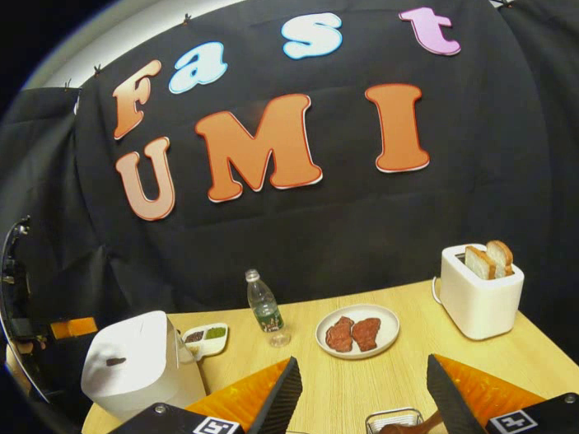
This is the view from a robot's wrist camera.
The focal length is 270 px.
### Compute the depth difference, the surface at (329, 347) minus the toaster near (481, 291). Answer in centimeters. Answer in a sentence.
I'd say 15.8 centimeters.

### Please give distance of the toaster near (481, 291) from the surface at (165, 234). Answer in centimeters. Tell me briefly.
Just about 93.1 centimeters.

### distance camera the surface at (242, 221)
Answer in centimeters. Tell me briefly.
Somewhere near 79.1 centimeters.

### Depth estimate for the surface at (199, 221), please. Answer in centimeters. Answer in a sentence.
It's 82.1 centimeters away.

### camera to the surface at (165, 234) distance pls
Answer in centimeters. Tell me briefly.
86.2 centimeters or so.

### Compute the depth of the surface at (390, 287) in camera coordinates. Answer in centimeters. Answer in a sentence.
It's about 74.2 centimeters away.

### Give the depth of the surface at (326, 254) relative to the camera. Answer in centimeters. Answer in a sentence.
It's about 76.0 centimeters away.

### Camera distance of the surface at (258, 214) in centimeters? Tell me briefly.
77.5 centimeters.

